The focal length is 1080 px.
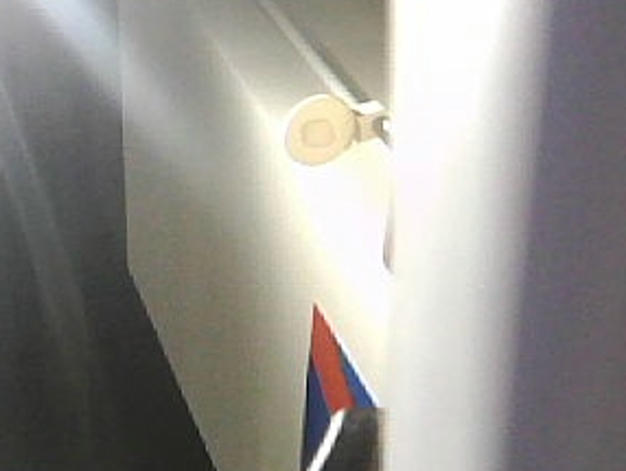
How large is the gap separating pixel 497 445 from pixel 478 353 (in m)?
0.053

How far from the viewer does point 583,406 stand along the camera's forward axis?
80 mm

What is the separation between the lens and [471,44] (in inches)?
2.84

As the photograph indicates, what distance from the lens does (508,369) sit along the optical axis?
3.22 inches

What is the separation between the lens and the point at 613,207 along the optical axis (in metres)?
0.075

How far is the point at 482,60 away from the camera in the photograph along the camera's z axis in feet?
0.238

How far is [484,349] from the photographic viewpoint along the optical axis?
0.267ft

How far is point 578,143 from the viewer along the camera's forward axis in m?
0.069

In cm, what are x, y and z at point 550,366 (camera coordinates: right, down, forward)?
(1.8, 1.0, 7.9)

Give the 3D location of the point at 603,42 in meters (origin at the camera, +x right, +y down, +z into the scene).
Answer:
(0.018, -0.012, 0.066)

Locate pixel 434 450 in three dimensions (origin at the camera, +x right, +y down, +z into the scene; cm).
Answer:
(1.1, 2.0, 10.1)

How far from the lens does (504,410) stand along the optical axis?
9.1cm

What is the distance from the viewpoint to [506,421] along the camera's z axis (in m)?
0.094
